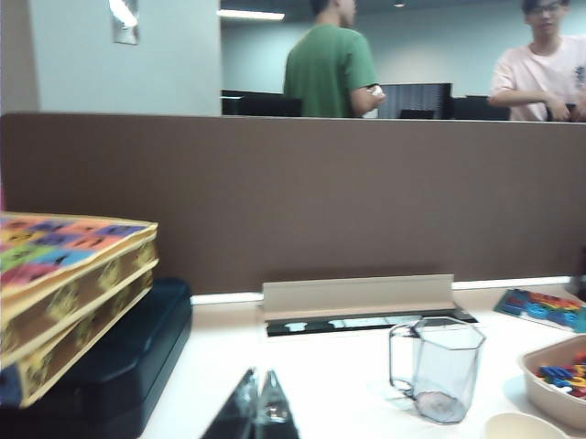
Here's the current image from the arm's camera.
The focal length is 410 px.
What is the depth value of the spot at pixel column 533, row 77?
Answer: 212.6 cm
How far away does the spot at pixel column 81, row 176 sit from the point where this was shot?
Answer: 67.5 cm
Say how far the spot at pixel column 540, row 231 is from the spot at pixel column 113, row 341.
Answer: 80.6 cm
